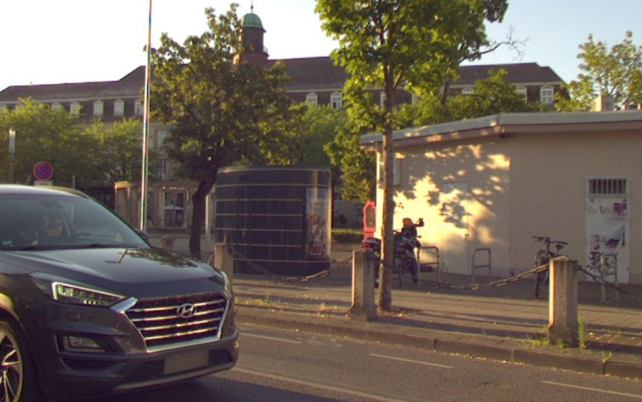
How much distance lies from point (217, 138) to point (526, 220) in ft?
28.9

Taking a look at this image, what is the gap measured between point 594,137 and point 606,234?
2.27m

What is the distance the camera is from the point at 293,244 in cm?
1796

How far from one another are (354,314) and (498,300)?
13.3 ft

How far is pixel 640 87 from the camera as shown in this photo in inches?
1405

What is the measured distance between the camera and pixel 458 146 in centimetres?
2042

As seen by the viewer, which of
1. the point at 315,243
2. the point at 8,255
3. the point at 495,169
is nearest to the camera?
the point at 8,255

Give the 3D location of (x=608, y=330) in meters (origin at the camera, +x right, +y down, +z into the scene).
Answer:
(3.81, 1.68, 10.28)

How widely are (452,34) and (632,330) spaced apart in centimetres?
499

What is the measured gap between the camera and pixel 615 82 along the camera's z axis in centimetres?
3316

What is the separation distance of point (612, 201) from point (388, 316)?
928 cm

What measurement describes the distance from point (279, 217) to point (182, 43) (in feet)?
24.4

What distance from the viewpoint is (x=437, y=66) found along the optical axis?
38.6 ft

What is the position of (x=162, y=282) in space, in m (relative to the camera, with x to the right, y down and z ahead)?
(-1.06, 0.53, 4.84)

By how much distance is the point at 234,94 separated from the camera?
68.1ft

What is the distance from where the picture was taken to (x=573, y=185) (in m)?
18.5

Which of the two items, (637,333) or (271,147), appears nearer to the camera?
(637,333)

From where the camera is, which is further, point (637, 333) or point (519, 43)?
point (519, 43)

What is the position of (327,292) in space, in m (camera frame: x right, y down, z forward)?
(0.11, 1.77, 14.76)

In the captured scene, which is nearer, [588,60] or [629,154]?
[629,154]

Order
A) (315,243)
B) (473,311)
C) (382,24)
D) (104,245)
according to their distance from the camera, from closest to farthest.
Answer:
(104,245) → (382,24) → (473,311) → (315,243)

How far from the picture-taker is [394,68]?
11.7 m

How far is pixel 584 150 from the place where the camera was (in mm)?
18468
